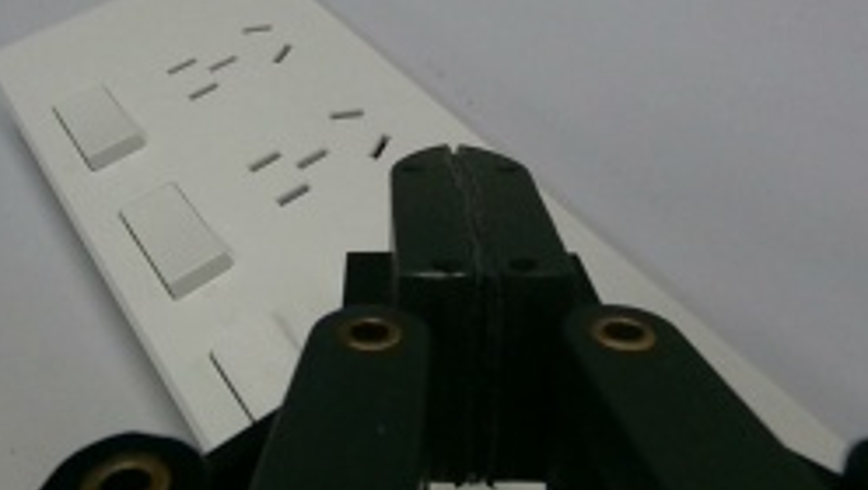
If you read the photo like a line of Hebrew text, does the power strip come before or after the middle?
after
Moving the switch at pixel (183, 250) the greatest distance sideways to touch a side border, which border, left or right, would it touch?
right
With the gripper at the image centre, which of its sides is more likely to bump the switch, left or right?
left
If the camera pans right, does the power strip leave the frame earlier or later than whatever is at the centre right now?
earlier
